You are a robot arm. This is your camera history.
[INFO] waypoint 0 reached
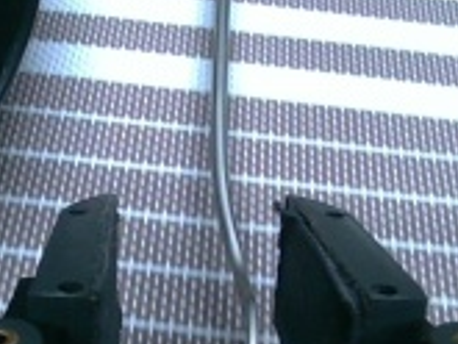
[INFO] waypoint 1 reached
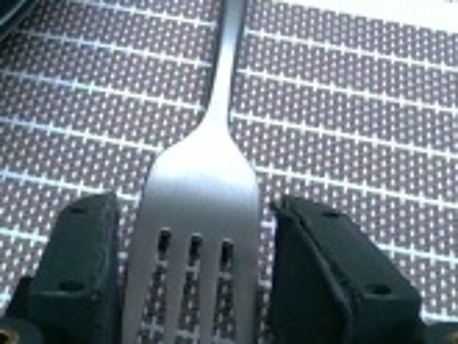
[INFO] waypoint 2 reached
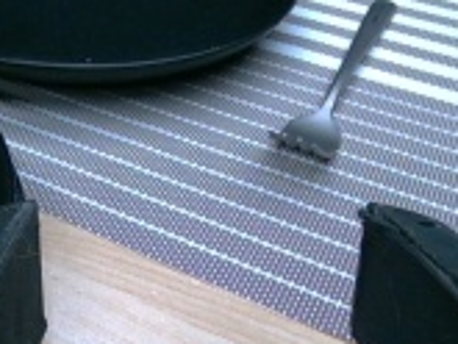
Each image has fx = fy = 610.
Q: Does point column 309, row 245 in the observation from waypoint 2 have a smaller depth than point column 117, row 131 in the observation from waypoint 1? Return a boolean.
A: false
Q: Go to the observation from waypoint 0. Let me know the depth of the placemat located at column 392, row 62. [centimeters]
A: 17.1
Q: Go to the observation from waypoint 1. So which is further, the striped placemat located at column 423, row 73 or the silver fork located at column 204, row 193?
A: striped placemat
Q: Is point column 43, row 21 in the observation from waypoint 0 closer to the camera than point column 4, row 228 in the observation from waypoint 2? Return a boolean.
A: false
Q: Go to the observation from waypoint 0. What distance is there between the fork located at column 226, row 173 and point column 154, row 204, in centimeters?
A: 1.8
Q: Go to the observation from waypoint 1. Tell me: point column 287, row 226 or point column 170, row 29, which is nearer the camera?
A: point column 287, row 226
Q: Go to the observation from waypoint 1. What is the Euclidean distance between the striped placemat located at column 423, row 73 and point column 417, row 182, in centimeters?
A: 3.1
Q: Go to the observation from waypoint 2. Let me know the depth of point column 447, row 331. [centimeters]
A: 8.1
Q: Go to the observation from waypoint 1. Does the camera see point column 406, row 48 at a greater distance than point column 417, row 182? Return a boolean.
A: true
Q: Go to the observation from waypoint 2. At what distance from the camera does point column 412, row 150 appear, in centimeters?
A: 26.0
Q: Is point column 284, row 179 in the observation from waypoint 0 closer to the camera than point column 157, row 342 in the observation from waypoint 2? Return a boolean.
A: true
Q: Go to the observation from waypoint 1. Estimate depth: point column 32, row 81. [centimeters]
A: 13.1
